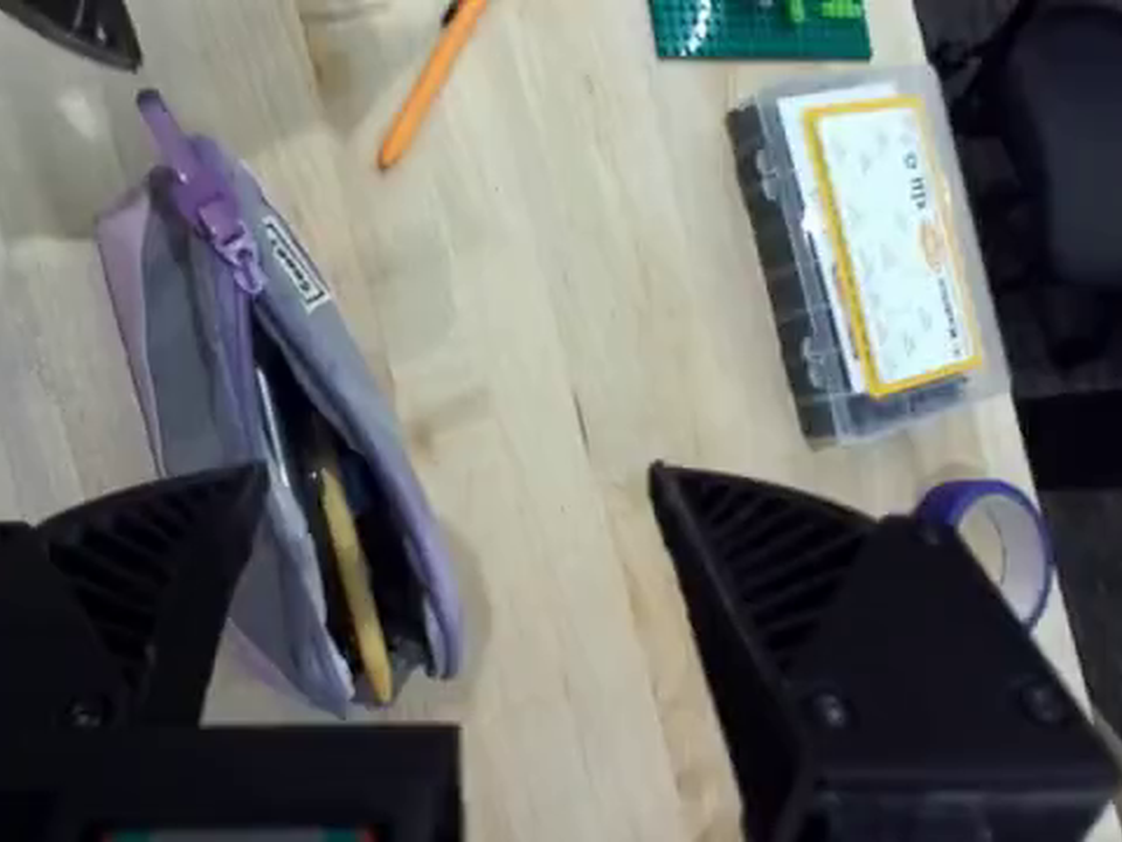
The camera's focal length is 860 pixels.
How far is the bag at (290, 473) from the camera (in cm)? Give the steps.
True span ~ 21.9 cm
Edges: (150, 175), (394, 694)
Span in the image = sqrt((394 - 150)**2 + (694 - 175)**2) = 573 px
Distance = focal length * true span / span in the image = 860 * 21.9 / 573 = 32.9 cm
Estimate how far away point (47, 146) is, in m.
0.341
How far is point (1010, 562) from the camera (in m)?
0.525
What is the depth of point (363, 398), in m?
0.309
